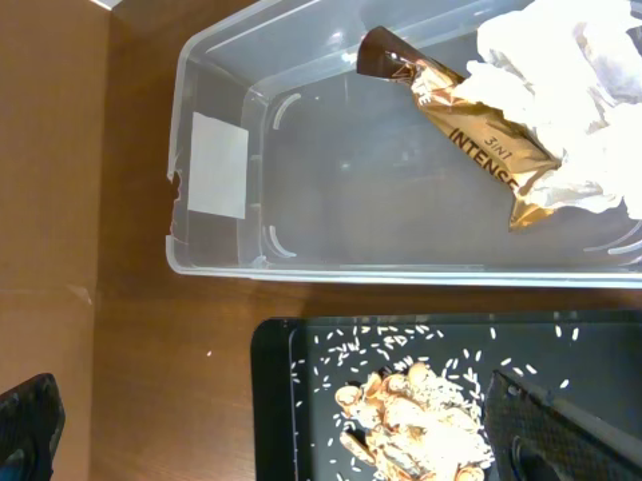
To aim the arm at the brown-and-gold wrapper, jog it thirteen centimetres right and one centimetre up.
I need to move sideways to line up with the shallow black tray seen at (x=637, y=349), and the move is twenty centimetres right.
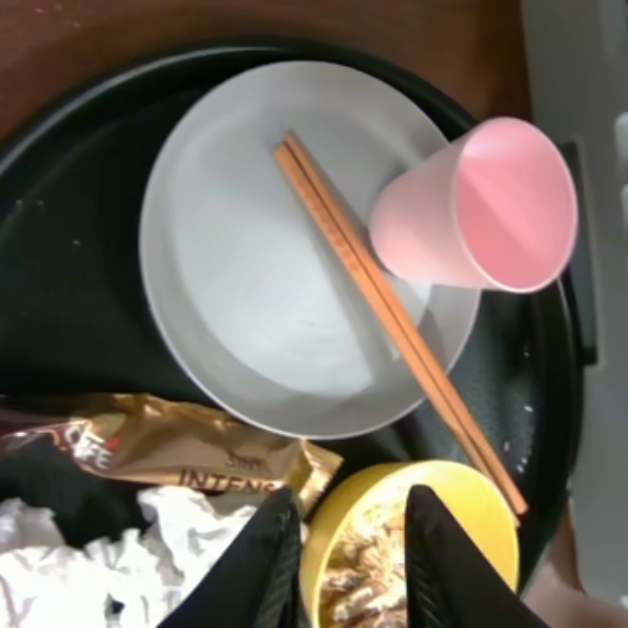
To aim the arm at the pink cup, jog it seven centimetres right and zero centimetres up.
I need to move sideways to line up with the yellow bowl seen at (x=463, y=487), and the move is six centimetres right.
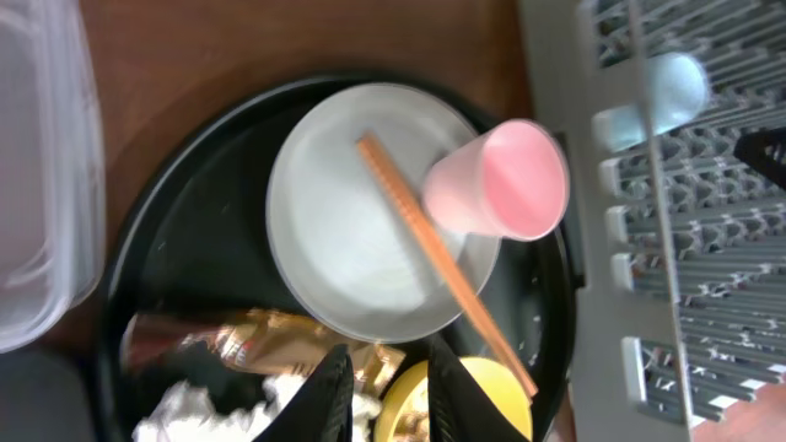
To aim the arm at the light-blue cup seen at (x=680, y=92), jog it twenty-three centimetres right and three centimetres up.
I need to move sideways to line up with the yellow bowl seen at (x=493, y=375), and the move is seven centimetres right.
